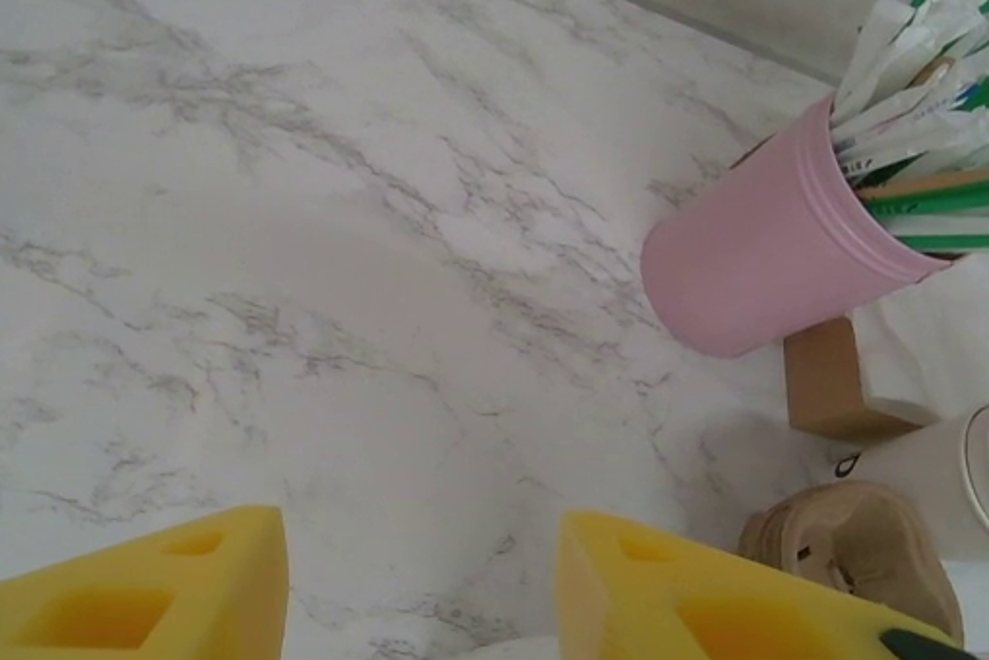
How far is the pink cup displaced sideways from the gripper fingers?
Answer: 186 mm right
What forward advance puts the fingertips level with the pink cup?
Answer: 304 mm
